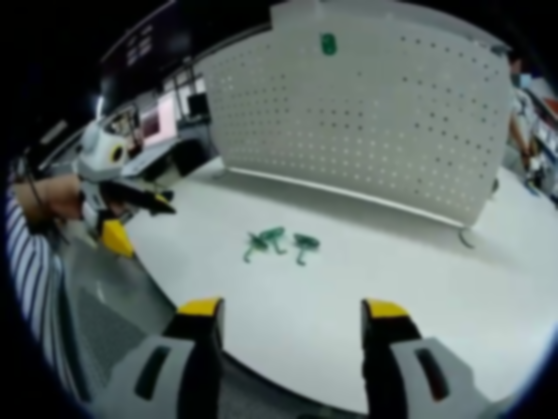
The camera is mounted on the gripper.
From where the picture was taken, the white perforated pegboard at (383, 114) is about 252 mm away.
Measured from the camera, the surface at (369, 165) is 327 mm away.
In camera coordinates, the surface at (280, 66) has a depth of 281 mm.
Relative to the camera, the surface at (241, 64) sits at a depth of 310 mm.
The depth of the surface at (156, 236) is 348 mm.
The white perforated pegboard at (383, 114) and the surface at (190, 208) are 477 mm apart.
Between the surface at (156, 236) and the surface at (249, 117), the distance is 366 mm.
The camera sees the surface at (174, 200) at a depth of 468 mm.
